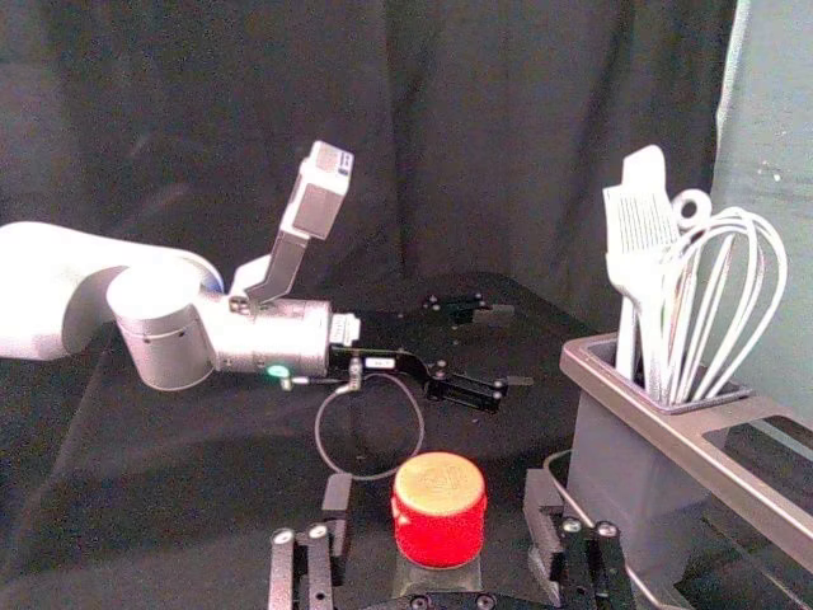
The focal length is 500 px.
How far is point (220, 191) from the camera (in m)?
0.723
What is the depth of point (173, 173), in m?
0.702
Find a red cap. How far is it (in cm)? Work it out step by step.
Position in the image: (438, 494)
Opposite edges: (438, 453), (438, 567)
Size in pixels = 567 - 453 = 114 px
Real size ≈ 3.5 cm
Depth = focal length · real size / size in pixels = 500 · 3.5 / 114 = 15.4 cm
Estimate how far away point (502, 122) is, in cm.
76.2
